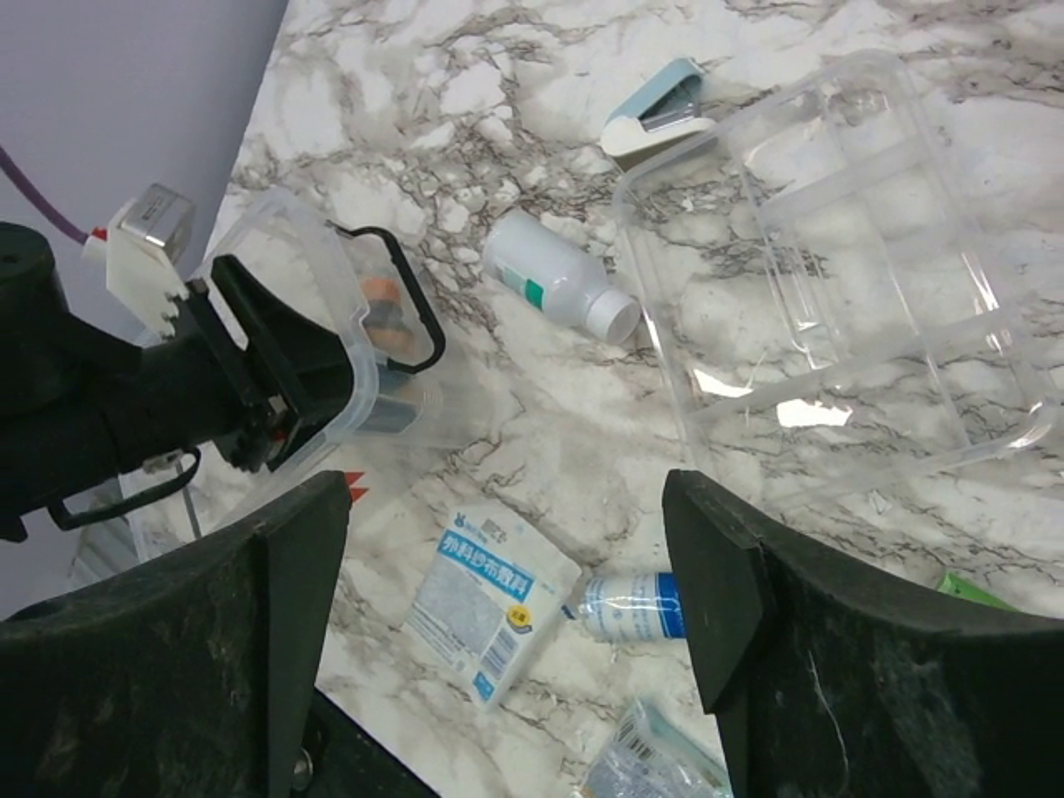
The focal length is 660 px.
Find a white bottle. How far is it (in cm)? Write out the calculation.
Pixel: (552, 273)
Opposite edges: (488, 234), (633, 328)
Size in pixels = √((633 - 488)² + (328 - 234)²) = 173 px
Actual size ≈ 10.5 cm
Distance from the camera = focal length × actual size / size in pixels = 660 × 10.5 / 173 = 40.1 cm
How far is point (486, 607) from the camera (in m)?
0.396
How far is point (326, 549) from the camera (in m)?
0.131
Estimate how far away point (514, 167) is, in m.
0.448
